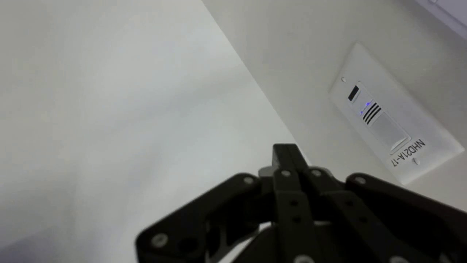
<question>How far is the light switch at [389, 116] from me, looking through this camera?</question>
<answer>0.226 meters.</answer>
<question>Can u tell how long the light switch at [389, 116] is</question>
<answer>0.115 meters.</answer>
